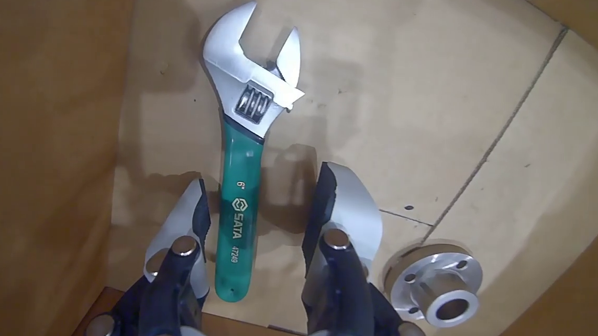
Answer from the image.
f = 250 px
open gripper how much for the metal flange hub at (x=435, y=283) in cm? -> 6 centimetres.
